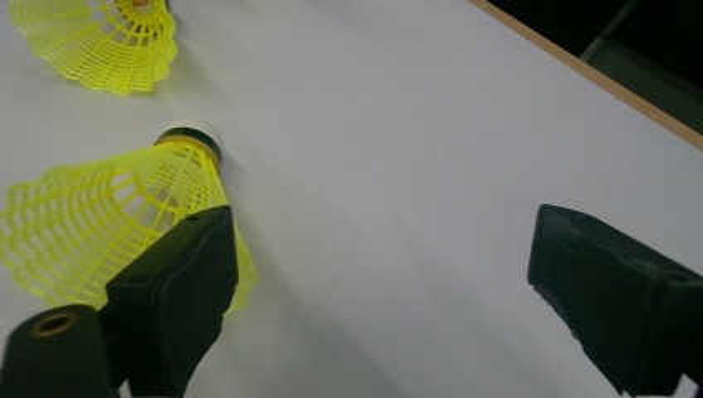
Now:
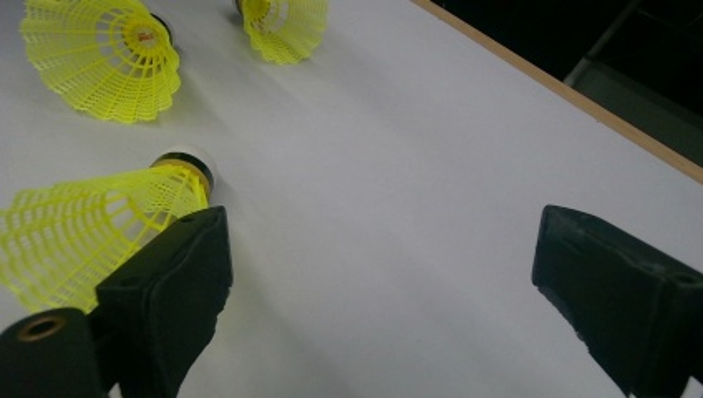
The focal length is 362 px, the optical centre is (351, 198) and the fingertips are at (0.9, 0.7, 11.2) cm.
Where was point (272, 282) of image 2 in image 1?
[285, 262]
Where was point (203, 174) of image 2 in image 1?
[211, 150]
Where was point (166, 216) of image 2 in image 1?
[178, 195]
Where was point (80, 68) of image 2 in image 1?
[70, 35]
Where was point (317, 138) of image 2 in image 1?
[322, 111]
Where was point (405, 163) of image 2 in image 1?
[415, 140]
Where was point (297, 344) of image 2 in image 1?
[312, 326]
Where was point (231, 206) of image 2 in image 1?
[237, 183]
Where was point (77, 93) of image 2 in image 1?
[67, 61]
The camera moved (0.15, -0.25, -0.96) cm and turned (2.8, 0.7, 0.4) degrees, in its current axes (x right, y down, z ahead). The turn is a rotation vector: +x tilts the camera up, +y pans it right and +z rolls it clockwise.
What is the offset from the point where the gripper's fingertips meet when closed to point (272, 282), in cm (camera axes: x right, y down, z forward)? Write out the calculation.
Match in image 1: (285, 262)
Lens distortion: small
With the camera's turn undone = (285, 262) rotated by (-2.8, -0.7, -0.4) degrees = (280, 281)
Parallax in x = 280 - 272 = 8 px, too small to triangulate
Estimated depth ≈ 15.3 cm
Right of the camera = (x - centre x) * depth / focal length = (272 - 351) * 15.3 / 362 = -3.3 cm
Down from the camera = (y - centre y) * depth / focal length = (282 - 198) * 15.3 / 362 = 3.6 cm
From the fingertips = (right, down, depth) - fingertips = (-3.3, 3.6, 15.3) - (0.9, 0.7, 11.2) = (-4.2, 2.9, 4.1) cm
Would closing now pinch that exact spot? no
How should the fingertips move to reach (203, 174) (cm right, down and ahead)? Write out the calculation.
Match in image 1: (211, 150)
Lens distortion: small
With the camera's turn undone = (211, 150) rotated by (-2.8, -0.7, -0.4) degrees = (206, 169)
Parallax in y = 169 - 174 = -5 px, too small to triangulate
Estimated depth ≈ 15.0 cm
Right of the camera = (x - centre x) * depth / focal length = (203 - 351) * 15.0 / 362 = -6.1 cm
Down from the camera = (y - centre y) * depth / focal length = (174 - 198) * 15.0 / 362 = -1.0 cm
From the fingertips = (right, down, depth) - fingertips = (-6.1, -1.0, 15.0) - (0.9, 0.7, 11.2) = (-7.0, -1.7, 3.8) cm
Would closing now pinch that exact spot? no
